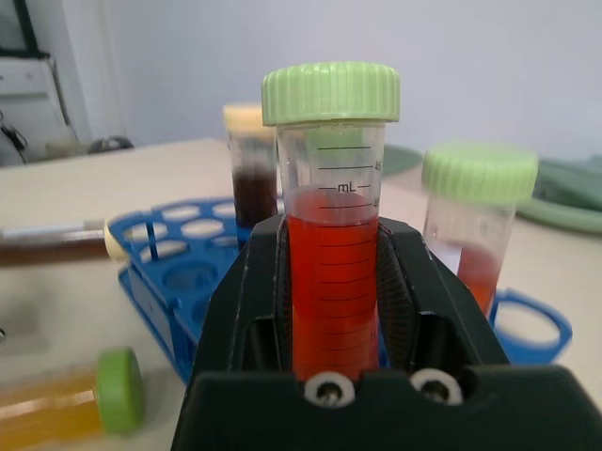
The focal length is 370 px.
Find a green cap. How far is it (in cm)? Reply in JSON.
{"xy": [316, 91], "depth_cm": 7.5}
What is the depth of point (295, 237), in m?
0.095
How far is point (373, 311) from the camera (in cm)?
10.3
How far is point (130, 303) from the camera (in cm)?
23.9
